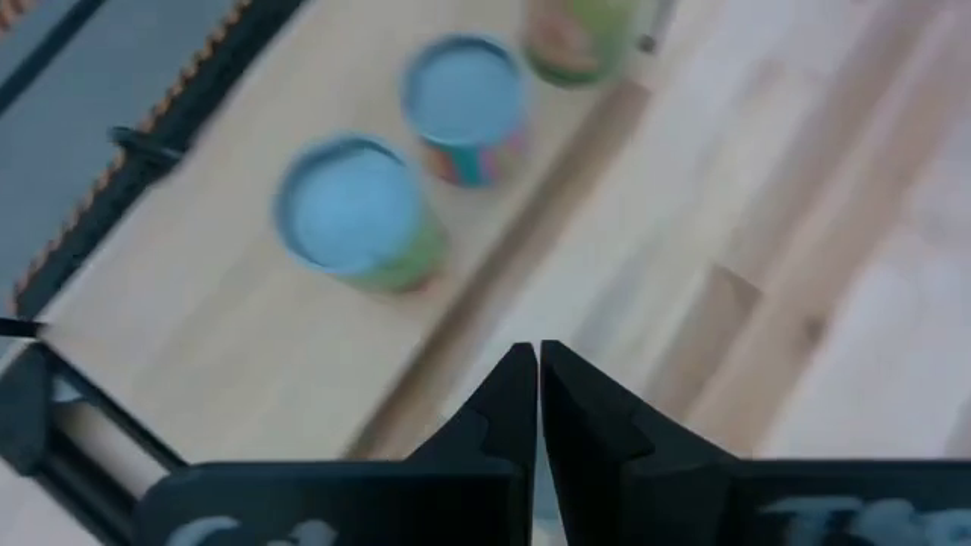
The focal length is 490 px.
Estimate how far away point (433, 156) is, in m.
0.271
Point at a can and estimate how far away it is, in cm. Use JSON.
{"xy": [463, 85], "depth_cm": 25.5}
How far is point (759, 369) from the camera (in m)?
0.307
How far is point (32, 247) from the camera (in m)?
1.242
